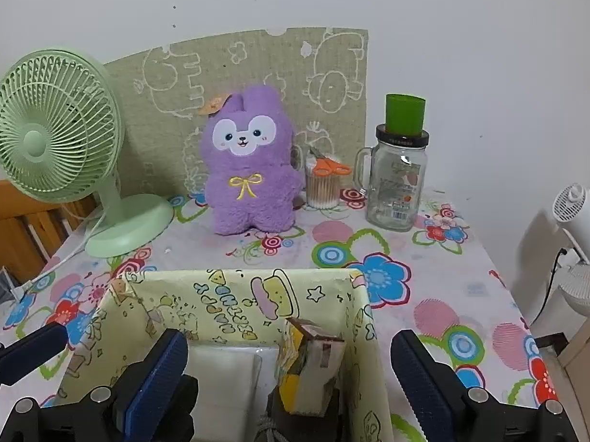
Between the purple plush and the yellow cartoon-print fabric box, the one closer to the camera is the yellow cartoon-print fabric box.
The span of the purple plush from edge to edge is 12 centimeters.
